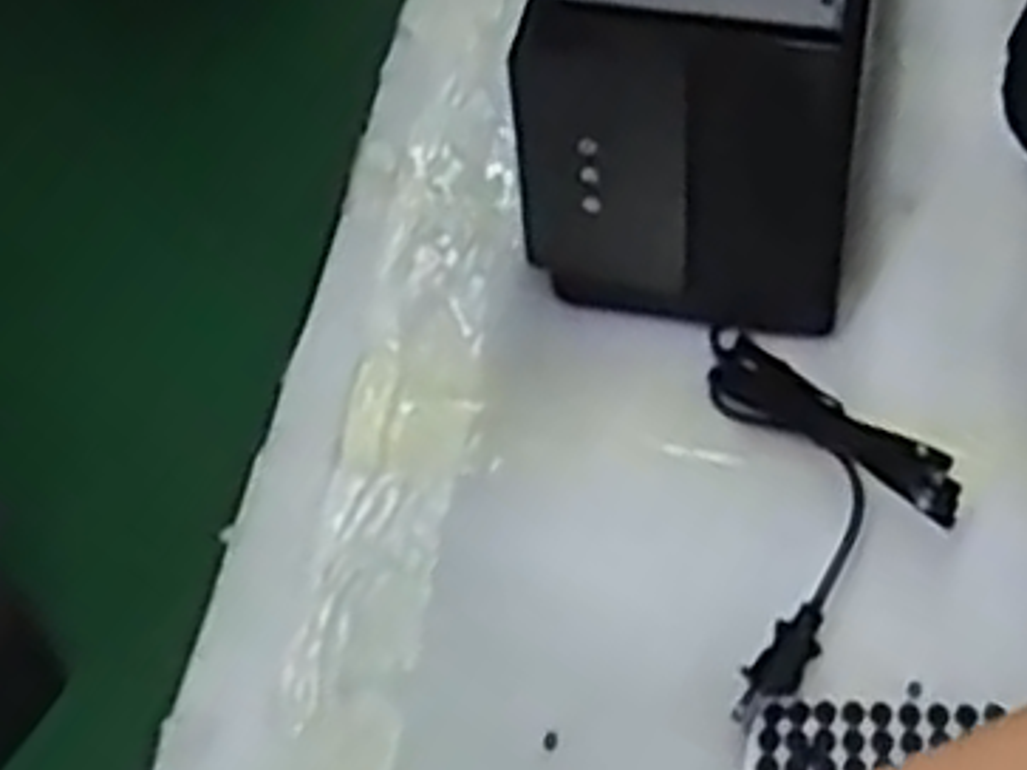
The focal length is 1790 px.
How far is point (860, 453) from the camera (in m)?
0.717
